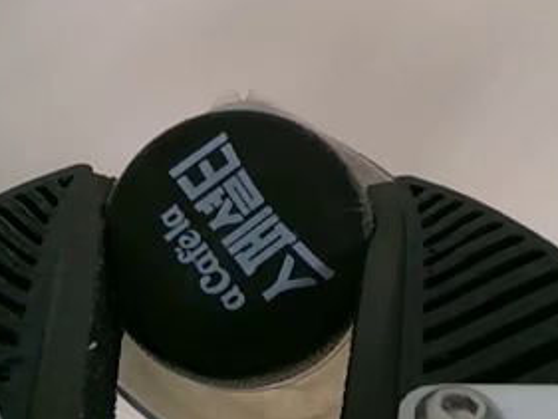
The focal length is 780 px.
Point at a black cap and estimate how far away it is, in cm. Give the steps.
Pixel: (237, 217)
Edges: (215, 379), (253, 112)
Apparent size = √((253 - 215)² + (379 - 112)²) = 270 px
True size ≈ 3.8 cm
Depth = focal length · true size / apparent size = 780 · 3.8 / 270 = 11.0 cm
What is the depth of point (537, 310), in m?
0.090
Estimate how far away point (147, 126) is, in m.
0.365
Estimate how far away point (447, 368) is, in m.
0.082
